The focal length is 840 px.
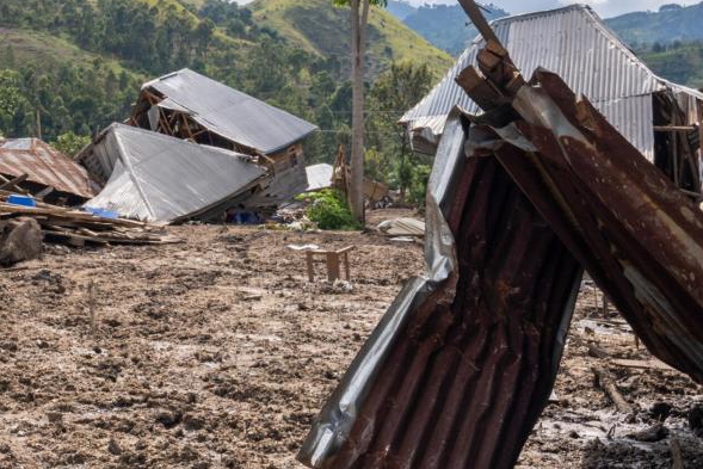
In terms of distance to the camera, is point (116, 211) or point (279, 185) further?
point (279, 185)

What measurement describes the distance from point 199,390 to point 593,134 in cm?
357

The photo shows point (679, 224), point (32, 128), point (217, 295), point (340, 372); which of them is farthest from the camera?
point (32, 128)

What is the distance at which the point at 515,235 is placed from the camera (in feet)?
12.3

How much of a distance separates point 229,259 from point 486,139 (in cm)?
943

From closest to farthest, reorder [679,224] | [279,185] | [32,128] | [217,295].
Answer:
1. [679,224]
2. [217,295]
3. [279,185]
4. [32,128]

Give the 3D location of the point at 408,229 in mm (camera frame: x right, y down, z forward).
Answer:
(1132, -108, 17130)

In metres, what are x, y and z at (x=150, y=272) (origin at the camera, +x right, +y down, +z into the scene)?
(-2.55, 0.48, 10.52)

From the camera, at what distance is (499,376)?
3.72m

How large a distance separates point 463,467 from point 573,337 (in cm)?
404

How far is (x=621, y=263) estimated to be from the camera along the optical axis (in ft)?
11.2

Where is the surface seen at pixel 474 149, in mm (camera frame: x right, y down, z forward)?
(461, -324, 3221)

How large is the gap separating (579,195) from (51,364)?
4.41m

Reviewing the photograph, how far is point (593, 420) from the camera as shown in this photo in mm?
5172

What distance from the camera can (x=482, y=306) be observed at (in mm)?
3706

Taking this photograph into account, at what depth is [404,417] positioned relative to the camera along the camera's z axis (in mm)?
3560

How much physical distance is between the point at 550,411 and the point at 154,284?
561cm

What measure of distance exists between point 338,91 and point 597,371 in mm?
54708

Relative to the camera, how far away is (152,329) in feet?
24.0

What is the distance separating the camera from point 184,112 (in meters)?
26.9

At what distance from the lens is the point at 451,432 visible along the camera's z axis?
3628 millimetres

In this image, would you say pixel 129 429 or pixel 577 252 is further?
pixel 129 429

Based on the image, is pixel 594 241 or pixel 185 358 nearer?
pixel 594 241
